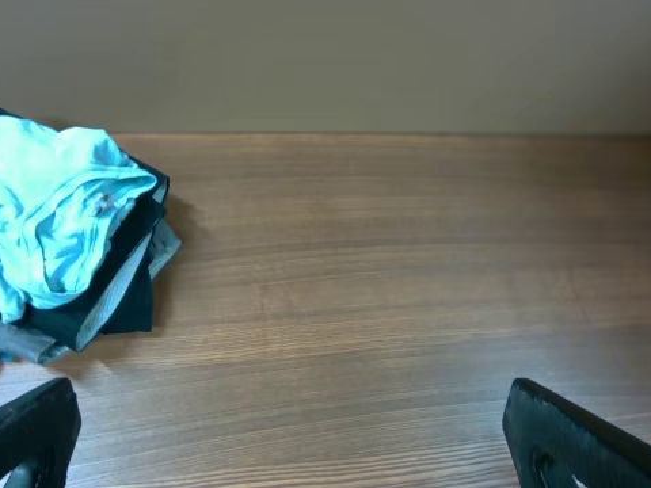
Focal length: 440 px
the spot at (404, 143) depth = 0.782 m.
viewer distance to the spot at (124, 340) = 0.513 m.
distance to the spot at (384, 148) minus distance to the spot at (92, 293) = 0.322 m.
the spot at (343, 33) observed depth = 0.590 m.
camera depth of the spot at (252, 229) = 0.630 m.
camera-to-spot at (98, 54) distance = 0.546 m.
